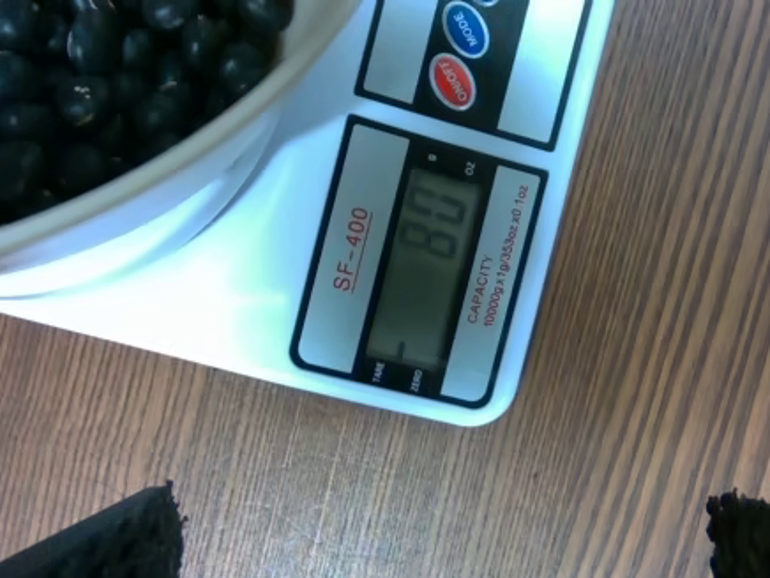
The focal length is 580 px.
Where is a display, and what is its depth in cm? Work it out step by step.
Location: (410, 334)
Edges: (404, 363), (447, 177)
Span in pixels = sqrt((447 - 404)**2 + (363 - 177)**2) = 191 px
True span ~ 5.1 cm
Distance from the camera = focal length * true span / span in pixels = 580 * 5.1 / 191 = 15.5 cm
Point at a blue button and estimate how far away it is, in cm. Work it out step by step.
Location: (465, 25)
Edges: (444, 30), (488, 30)
Span in pixels = 488 - 444 = 44 px
True span ~ 1.2 cm
Distance from the camera = focal length * true span / span in pixels = 580 * 1.2 / 44 = 15.8 cm
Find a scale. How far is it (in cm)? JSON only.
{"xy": [350, 292], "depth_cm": 15.2}
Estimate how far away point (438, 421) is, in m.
0.174
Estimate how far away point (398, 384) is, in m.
0.155
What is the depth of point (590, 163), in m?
0.171
